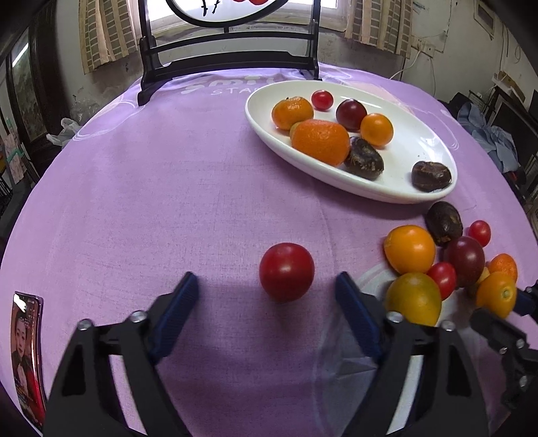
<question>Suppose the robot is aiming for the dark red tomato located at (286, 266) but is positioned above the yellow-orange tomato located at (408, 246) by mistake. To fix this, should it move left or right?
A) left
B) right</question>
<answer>A</answer>
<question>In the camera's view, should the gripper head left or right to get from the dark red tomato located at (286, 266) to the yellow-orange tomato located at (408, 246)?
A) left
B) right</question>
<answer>B</answer>
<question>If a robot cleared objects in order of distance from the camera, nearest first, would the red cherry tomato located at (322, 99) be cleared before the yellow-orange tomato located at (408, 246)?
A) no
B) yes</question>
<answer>A</answer>
